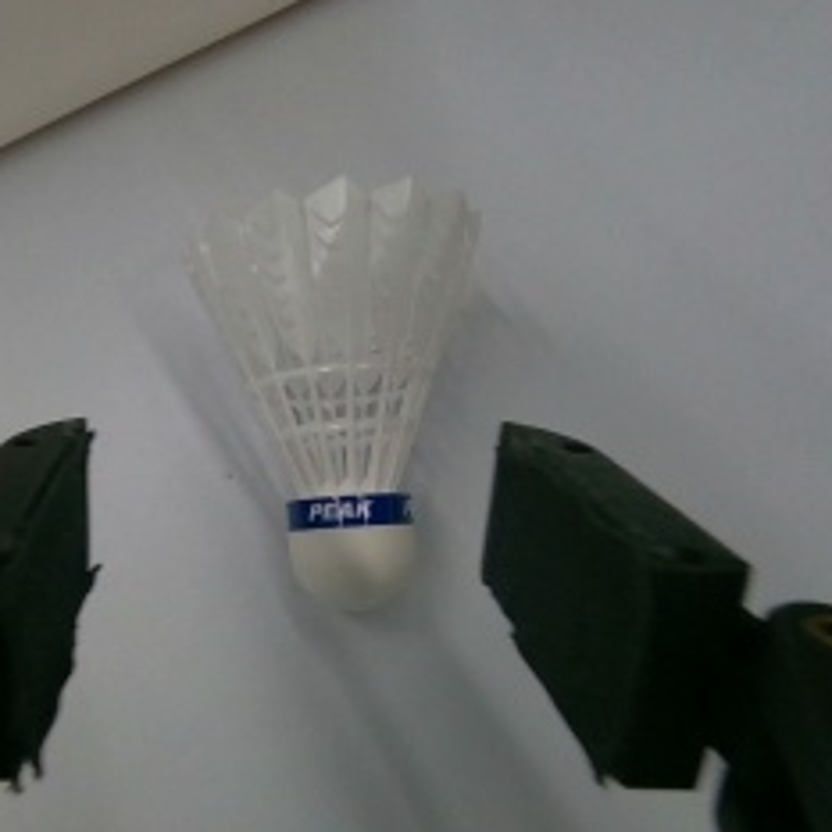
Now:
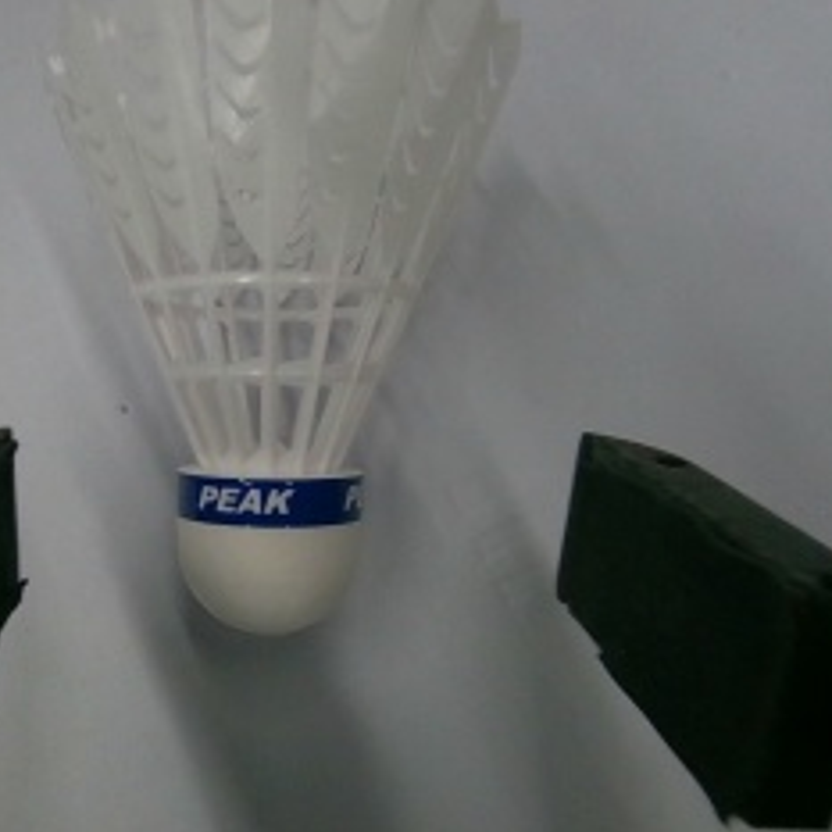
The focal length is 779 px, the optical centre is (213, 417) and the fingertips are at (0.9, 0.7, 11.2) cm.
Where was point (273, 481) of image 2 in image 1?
[357, 497]
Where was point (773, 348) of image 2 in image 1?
[678, 406]
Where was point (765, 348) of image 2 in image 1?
[674, 407]
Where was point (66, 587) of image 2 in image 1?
[199, 602]
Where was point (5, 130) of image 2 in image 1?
[125, 291]
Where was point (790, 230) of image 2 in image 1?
[680, 330]
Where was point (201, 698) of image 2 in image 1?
[310, 674]
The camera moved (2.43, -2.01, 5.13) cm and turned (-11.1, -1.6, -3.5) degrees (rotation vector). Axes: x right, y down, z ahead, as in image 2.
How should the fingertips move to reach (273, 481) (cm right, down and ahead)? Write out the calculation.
Match in image 1: (357, 497)
Lens distortion: small
Corrected for the turn = (357, 497) rotated by (11.1, 1.6, 3.5) degrees = (379, 355)
Parallax in y = 355 - 481 = -126 px
Pixels from centre = 355 - 417 = -62 px
Depth = (focal length · move down - pixels from centre · move ahead) / parallax = (779 · (-2.01) - (-62) · 5.13) / (-126) = (-1565.79 - (-318.06)) / (-126) = -1247.73 / (-126) = 9.9 cm
Right of the camera = (x - centre x) · depth / focal length = (273 - 213) · 9.9 / 779 = 0.8 cm
Down from the camera = (y - centre y) · depth / focal length = (481 - 417) · 9.9 / 779 = 0.8 cm
From the fingertips = (right, down, depth) - fingertips = (0.8, 0.8, 9.9) - (0.9, 0.7, 11.2) = (-0.1, 0.1, -1.3) cm
If I closed now, would that point be between the fingertips? yes
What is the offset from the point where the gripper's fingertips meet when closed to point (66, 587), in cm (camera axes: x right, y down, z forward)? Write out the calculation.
Match in image 1: (199, 602)
Lens distortion: small
Corrected for the turn = (199, 602) rotated by (11.1, 1.6, 3.5) degrees = (214, 447)
Parallax in x = 214 - 66 = 148 px
Pixels from centre = 214 - 213 = 1 px
Depth = (focal length · move right - pixels from centre · move ahead) / parallax = (779 · 2.43 - 1 · 5.13) / 148 = (1892.97 - 5.13) / 148 = 1887.84 / 148 = 12.8 cm
Right of the camera = (x - centre x) · depth / focal length = (66 - 213) · 12.8 / 779 = -2.4 cm
Down from the camera = (y - centre y) · depth / focal length = (587 - 417) · 12.8 / 779 = 2.8 cm
From the fingertips = (right, down, depth) - fingertips = (-2.4, 2.8, 12.8) - (0.9, 0.7, 11.2) = (-3.3, 2.1, 1.6) cm
If I closed now, would that point be between the fingertips? no
